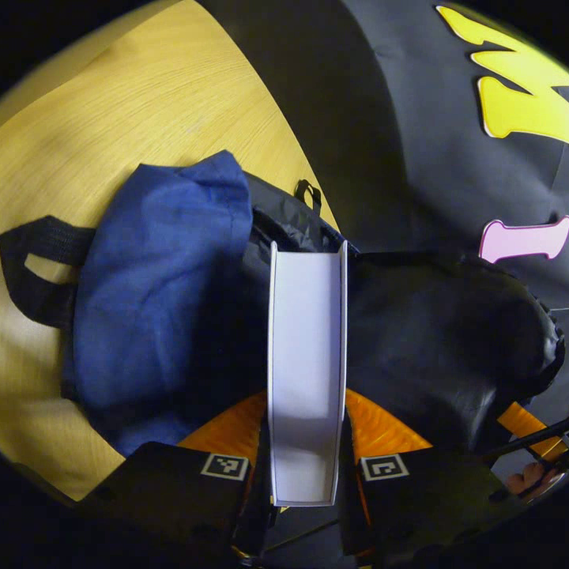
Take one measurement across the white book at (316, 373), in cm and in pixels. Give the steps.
Physical size ≈ 3.7 cm
Opposite edges: (268, 373), (346, 374)
Size in pixels = √((346 - 268)² + (374 - 373)²) = 78 px
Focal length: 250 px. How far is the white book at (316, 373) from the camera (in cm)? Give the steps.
Distance = focal length · physical size / size in pixels = 250 · 3.7 / 78 = 11.9 cm
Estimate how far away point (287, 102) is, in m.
0.294
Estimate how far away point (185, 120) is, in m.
0.154
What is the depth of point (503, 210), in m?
0.383
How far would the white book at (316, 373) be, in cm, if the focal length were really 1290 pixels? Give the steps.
Distance = focal length · physical size / size in pixels = 1290 · 3.7 / 78 = 61.2 cm
